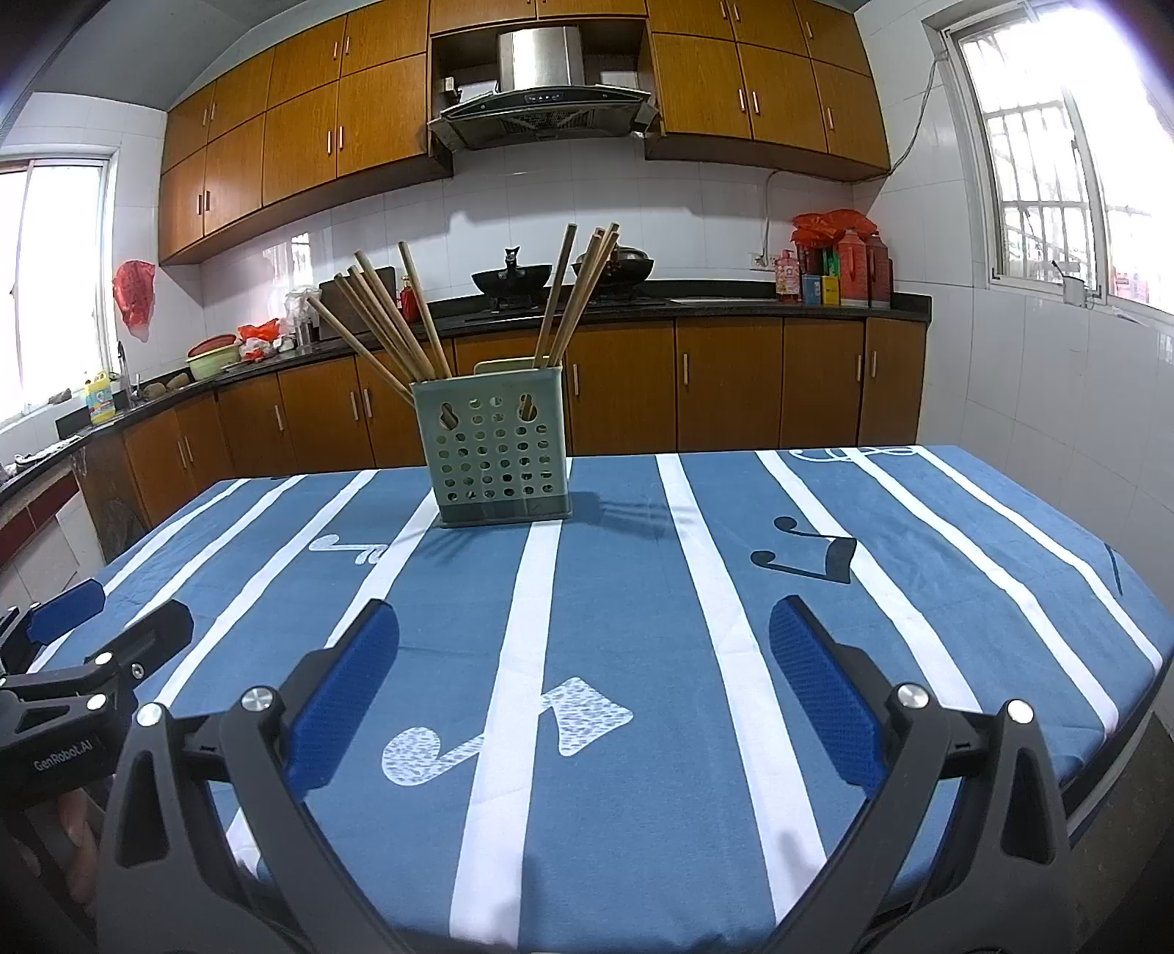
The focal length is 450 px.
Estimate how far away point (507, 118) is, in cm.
132.7
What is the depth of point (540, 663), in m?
0.256
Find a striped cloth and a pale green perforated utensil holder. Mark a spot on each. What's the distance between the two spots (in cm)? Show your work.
Striped cloth: pixel (585, 756), depth ~ 19.3 cm
Pale green perforated utensil holder: pixel (495, 465), depth ~ 40.2 cm
Gap across the image ~ 17.0 cm
Depth gap = 40.2 - 19.3 = 20.9 cm
Straight-line distance = sqrt(gap across the image**2 + depth gap**2) = sqrt(17.0**2 + 20.9**2) = 26.9 cm
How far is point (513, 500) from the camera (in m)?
0.419
